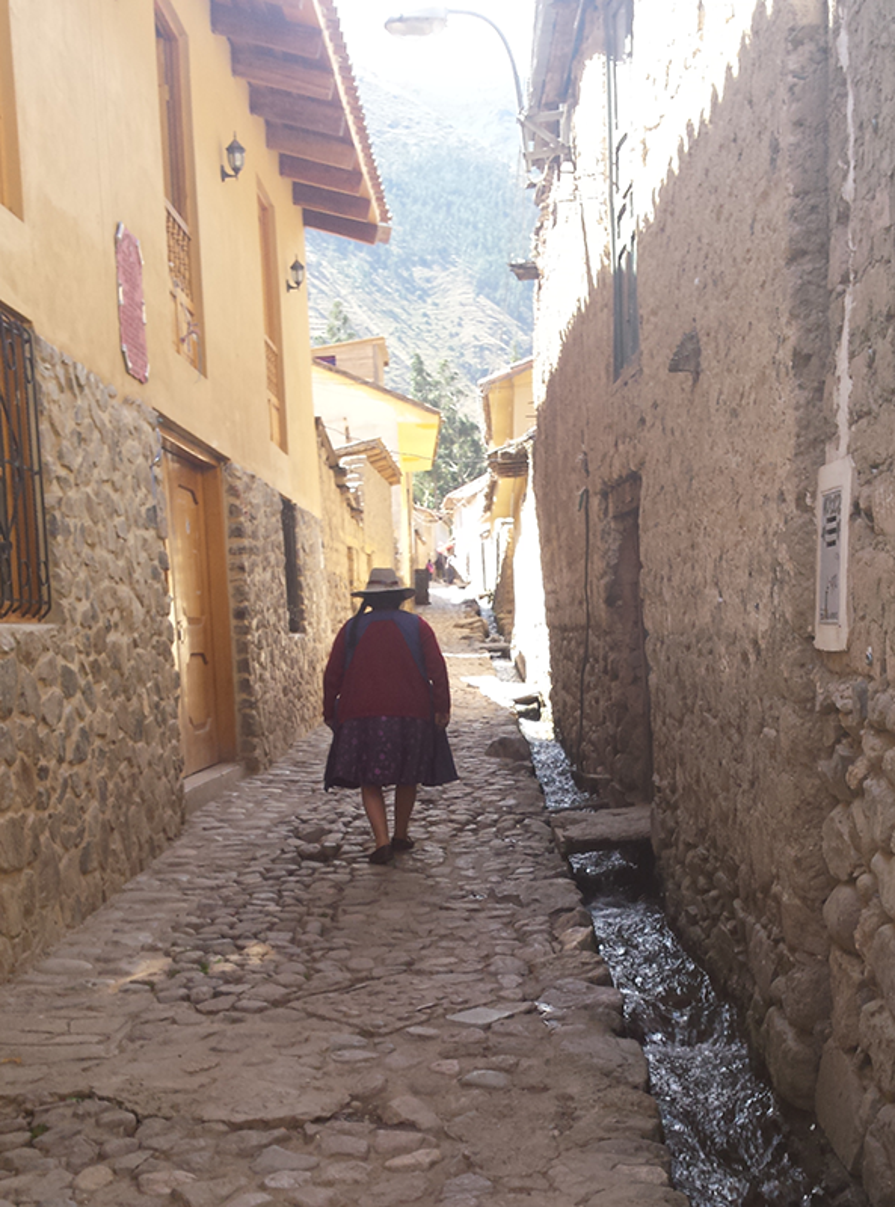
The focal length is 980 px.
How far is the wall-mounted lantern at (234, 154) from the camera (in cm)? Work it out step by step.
Opposite edges: (236, 133), (222, 181)
True span ≈ 40.6 cm
Span in pixels = √((236 − 222)² + (181 − 133)²) = 50 px
Depth = focal length × true span / span in pixels = 980 × 40.6 / 50 = 795.8 cm
